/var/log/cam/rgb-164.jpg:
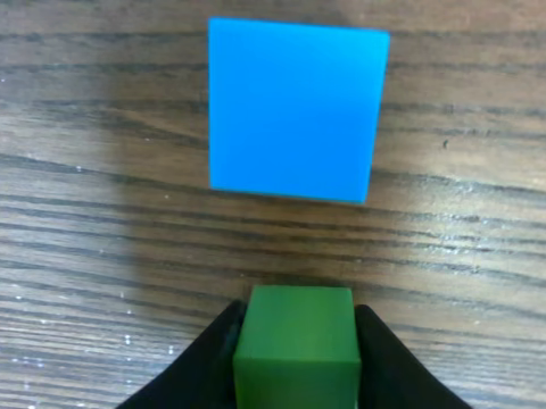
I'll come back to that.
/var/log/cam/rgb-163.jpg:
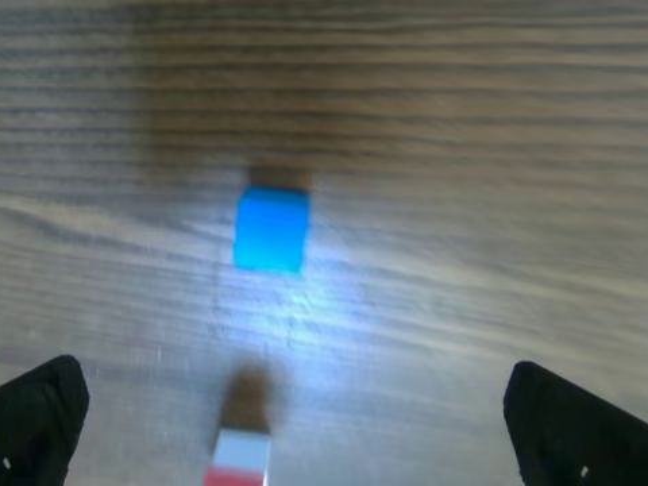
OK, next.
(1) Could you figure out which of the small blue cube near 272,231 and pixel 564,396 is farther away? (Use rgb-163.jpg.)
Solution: Of the small blue cube near 272,231 and pixel 564,396, the one with the larger depth is the small blue cube near 272,231.
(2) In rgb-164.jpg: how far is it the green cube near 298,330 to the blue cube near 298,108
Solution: As the crow flies, the green cube near 298,330 to the blue cube near 298,108 is 0.05 m.
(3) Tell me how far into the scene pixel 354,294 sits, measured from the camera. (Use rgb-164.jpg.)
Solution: The range from the camera to pixel 354,294 is 0.10 m.
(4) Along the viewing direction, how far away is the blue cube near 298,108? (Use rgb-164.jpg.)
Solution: From where the picture was taken, the blue cube near 298,108 is about 0.05 m away.
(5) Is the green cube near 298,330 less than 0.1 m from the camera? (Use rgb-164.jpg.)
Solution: Yes.
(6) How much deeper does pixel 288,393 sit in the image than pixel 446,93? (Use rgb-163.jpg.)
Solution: How much farther pixel 288,393 is than pixel 446,93 from the camera: 0.03 m.
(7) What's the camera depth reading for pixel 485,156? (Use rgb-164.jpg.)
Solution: Measured from the camera, pixel 485,156 is 0.08 m away.
